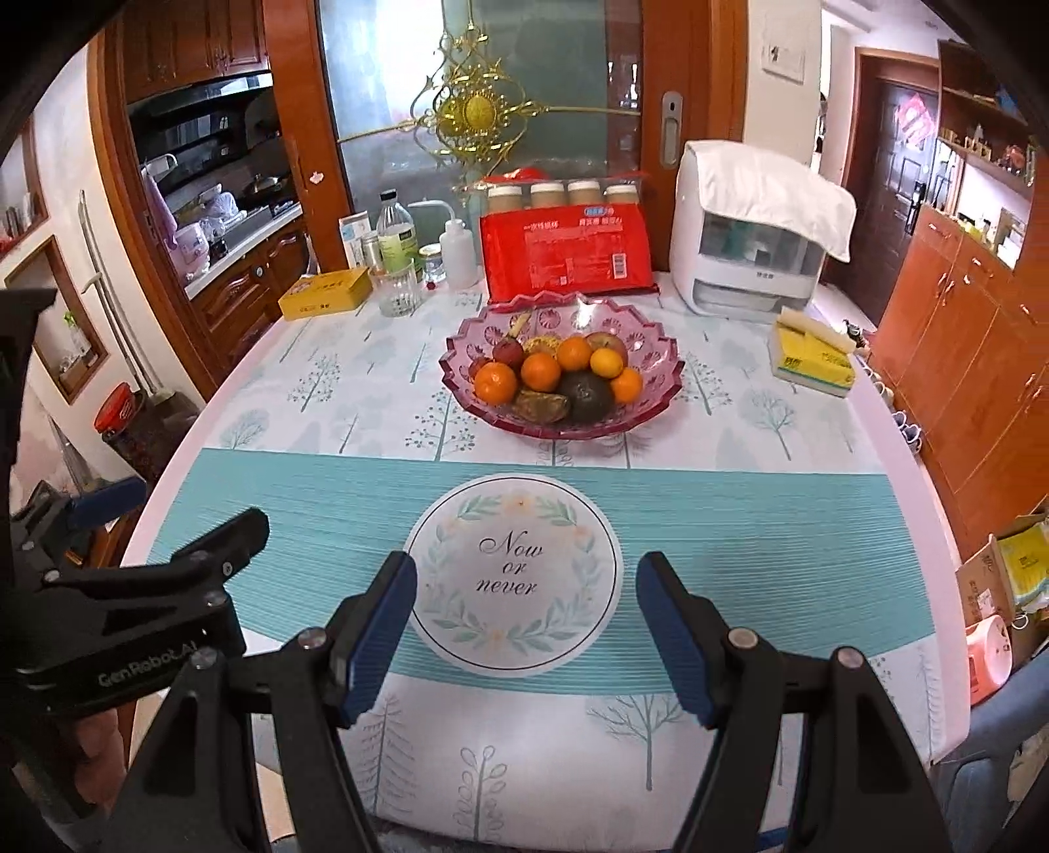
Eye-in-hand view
Trimming the picture from its right side, which would disappear sooner: the smaller orange @ column 541, row 371 or the yellow tissue pack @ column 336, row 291? the smaller orange
Which border of the image, right or left, is farther from the yellow tissue pack? right
A laser rangefinder at the camera fires one pulse that strikes both the yellow tissue pack and the large orange @ column 497, row 380. Does the reflection off the yellow tissue pack come back earlier? no
If a depth image from this camera shows near things brighter, would the large orange @ column 497, row 380 appear darker than the yellow tissue pack? no
